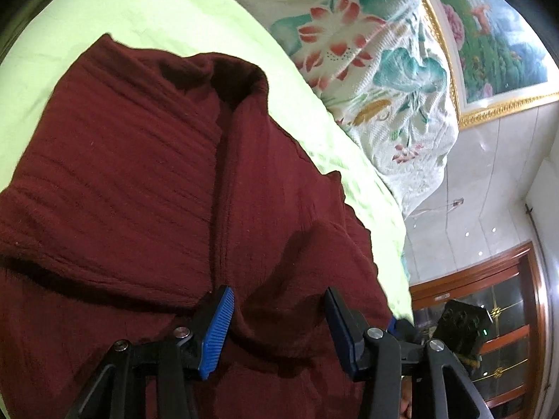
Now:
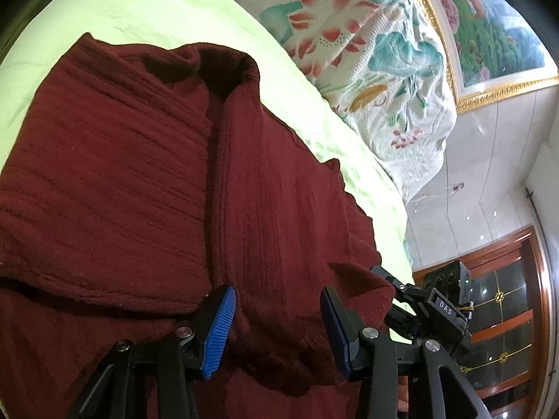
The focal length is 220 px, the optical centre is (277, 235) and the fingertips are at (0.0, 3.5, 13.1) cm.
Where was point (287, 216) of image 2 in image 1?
[288, 223]
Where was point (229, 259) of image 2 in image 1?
[230, 260]
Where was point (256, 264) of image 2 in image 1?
[256, 266]
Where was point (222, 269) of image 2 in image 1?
[224, 269]
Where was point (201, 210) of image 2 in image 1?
[208, 212]
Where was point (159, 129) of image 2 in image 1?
[172, 133]
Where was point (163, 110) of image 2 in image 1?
[176, 115]
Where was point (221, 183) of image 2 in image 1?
[227, 188]
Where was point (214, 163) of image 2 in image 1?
[222, 169]
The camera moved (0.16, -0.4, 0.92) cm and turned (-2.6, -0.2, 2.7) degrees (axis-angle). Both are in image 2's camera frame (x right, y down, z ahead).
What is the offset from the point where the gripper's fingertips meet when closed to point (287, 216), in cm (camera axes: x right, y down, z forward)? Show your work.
In image 1: (288, 223)
Lens distortion: small
Without the rotation = (288, 223) rotated by (2.6, 0.2, -2.7) degrees = (288, 212)
Disparity in y = 212 - 216 = -4 px, too small to triangulate
Depth by eye: about 17.4 cm
Right of the camera = (x - centre x) * depth / focal length = (287 - 277) * 17.4 / 220 = 0.8 cm
Down from the camera = (y - centre y) * depth / focal length = (216 - 235) * 17.4 / 220 = -1.5 cm
Offset = (right, down, depth) - fingertips = (0.8, -1.5, 17.4) - (0.0, 3.5, 13.1) = (0.8, -5.0, 4.3) cm
If I closed now, would that point be between the fingertips? no
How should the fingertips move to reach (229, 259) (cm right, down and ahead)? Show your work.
In image 1: (230, 260)
Lens distortion: small
Without the rotation = (230, 260) rotated by (2.6, 0.2, -2.7) degrees = (232, 252)
Disparity in y = 252 - 259 = -7 px, too small to triangulate
Depth by eye: about 12.6 cm
Right of the camera = (x - centre x) * depth / focal length = (229 - 277) * 12.6 / 220 = -2.7 cm
Down from the camera = (y - centre y) * depth / focal length = (259 - 235) * 12.6 / 220 = 1.4 cm
Offset = (right, down, depth) - fingertips = (-2.7, 1.4, 12.6) - (0.0, 3.5, 13.1) = (-2.7, -2.1, -0.5) cm
If I closed now, would that point be between the fingertips? no
